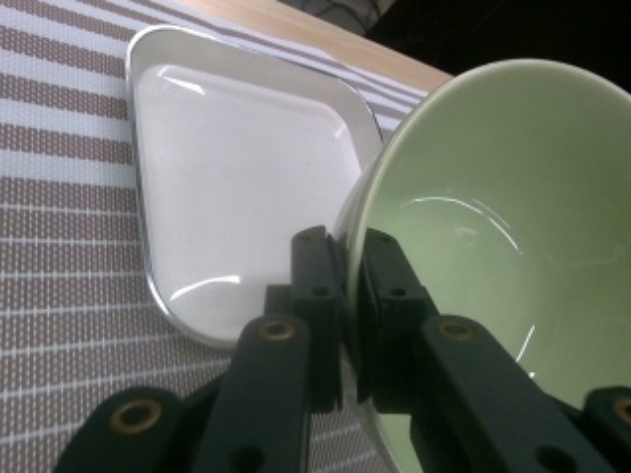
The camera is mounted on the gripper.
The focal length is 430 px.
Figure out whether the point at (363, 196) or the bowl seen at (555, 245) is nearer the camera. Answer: point at (363, 196)
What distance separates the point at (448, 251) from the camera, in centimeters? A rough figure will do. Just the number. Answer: 17
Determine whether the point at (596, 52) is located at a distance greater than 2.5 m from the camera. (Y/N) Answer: N
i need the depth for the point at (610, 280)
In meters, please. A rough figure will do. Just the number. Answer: 0.16
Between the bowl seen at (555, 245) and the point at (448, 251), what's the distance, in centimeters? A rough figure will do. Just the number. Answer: 4
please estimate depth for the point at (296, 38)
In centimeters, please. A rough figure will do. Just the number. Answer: 32
